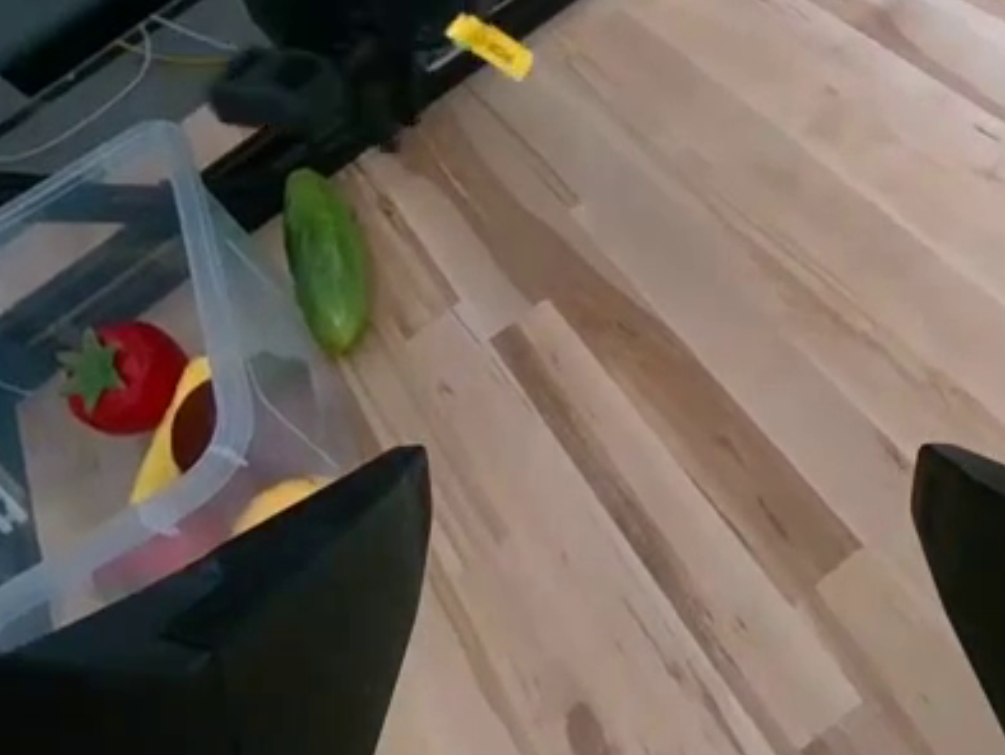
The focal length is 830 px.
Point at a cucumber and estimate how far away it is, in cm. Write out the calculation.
Position in the image: (325, 246)
Opposite edges: (292, 268), (367, 252)
Size in the image = sqrt((367 - 292)**2 + (268 - 252)**2) = 77 px
Real size ~ 4.8 cm
Distance from the camera = focal length * real size / size in the image = 830 * 4.8 / 77 = 51.7 cm
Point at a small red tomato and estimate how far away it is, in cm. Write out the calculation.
Position in the image: (126, 366)
Opposite edges: (124, 322), (124, 432)
Size in the image = 432 - 322 = 110 px
Real size ~ 6.8 cm
Distance from the camera = focal length * real size / size in the image = 830 * 6.8 / 110 = 51.3 cm
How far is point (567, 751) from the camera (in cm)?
37.3
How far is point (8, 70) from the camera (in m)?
0.775
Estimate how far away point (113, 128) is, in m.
2.224
